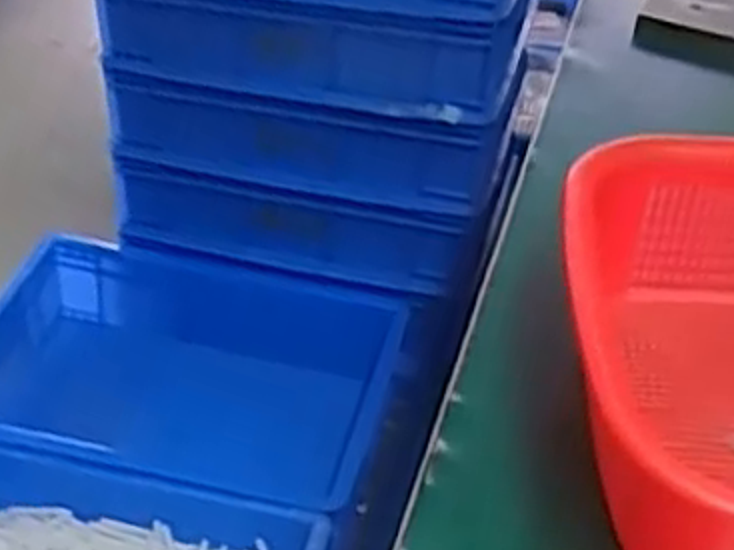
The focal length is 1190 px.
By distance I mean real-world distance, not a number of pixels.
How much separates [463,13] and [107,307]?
497 mm

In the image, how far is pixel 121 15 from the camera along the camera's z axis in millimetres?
1144

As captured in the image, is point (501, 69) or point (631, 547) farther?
point (501, 69)

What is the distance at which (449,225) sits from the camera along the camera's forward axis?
118.6 centimetres

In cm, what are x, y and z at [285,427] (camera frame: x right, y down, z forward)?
(-8.7, 16.0, 124.9)

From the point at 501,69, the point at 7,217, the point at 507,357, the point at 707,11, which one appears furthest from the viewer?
the point at 7,217

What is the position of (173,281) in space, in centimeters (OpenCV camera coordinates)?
(-20.7, 0.6, 125.5)

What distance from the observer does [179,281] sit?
1.255 meters

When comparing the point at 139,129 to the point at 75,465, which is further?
the point at 139,129

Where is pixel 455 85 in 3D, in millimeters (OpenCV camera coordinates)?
(79, -173, 1092)

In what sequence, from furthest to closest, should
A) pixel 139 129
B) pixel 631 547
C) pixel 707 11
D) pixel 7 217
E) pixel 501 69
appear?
pixel 7 217
pixel 139 129
pixel 501 69
pixel 707 11
pixel 631 547

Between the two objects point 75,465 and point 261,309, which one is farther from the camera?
point 261,309

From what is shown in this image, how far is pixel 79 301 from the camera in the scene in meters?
1.268

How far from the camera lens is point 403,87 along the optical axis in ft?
3.611

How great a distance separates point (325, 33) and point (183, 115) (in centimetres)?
18.7

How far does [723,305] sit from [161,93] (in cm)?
76.9

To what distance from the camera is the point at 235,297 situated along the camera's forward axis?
1246 millimetres

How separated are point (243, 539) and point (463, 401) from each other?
0.569 metres

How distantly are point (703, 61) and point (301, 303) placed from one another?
59.9 cm

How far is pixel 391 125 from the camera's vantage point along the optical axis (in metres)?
1.123

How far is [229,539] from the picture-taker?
1001 mm

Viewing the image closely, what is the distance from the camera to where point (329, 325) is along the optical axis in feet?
4.011

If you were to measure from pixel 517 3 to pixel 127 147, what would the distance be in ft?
1.440
